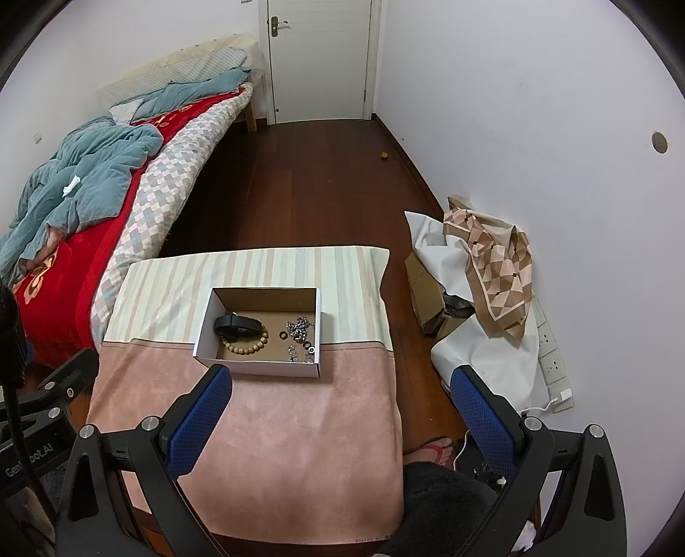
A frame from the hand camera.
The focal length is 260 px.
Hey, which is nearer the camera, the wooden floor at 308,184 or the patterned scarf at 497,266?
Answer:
The patterned scarf is closest.
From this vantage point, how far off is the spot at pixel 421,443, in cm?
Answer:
70.6 cm.
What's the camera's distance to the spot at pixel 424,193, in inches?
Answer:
I'd say 54.0 in.
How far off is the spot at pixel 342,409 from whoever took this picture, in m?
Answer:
0.366 m, roughly.
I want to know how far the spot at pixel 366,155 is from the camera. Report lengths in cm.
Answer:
It's 163.7 cm away.
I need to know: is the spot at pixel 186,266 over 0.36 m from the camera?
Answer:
yes
